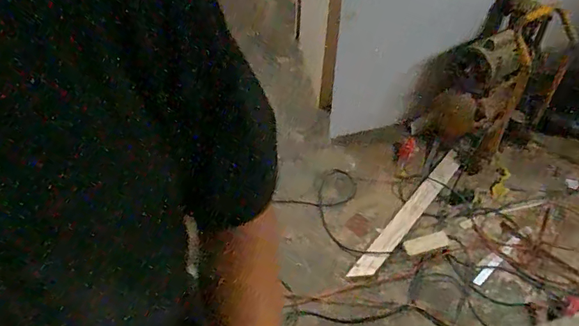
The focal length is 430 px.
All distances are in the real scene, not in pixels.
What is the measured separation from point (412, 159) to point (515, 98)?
0.473 meters

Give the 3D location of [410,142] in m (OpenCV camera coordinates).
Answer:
(0.543, -0.093, 1.928)

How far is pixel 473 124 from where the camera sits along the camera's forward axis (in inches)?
71.96

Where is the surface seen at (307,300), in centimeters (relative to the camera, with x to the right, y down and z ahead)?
(6.1, 47.5, 148.2)

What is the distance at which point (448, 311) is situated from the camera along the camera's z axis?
57.45 inches

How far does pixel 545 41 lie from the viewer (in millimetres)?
1530

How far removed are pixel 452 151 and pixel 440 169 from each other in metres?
0.116

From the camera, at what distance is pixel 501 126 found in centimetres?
180.5

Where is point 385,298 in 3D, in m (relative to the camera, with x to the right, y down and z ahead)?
(0.333, 0.470, 1.489)

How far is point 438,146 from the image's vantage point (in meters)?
1.905

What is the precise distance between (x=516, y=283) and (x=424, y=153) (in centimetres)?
62.7

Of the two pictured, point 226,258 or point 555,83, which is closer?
point 226,258

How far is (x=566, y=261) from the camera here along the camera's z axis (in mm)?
1580

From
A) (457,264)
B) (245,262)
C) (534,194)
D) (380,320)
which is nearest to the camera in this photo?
(245,262)

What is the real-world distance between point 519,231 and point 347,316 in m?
0.771

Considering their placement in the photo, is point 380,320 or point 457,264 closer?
point 380,320

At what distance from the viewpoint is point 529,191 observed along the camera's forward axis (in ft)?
5.831

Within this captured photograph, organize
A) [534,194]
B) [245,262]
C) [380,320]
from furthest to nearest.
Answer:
[534,194] > [380,320] > [245,262]

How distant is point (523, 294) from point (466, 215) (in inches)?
13.33

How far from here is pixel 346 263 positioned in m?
1.555

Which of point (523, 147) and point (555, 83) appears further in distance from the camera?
point (523, 147)

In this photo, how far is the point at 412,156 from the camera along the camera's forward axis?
1885 millimetres

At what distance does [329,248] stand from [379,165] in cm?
48.8
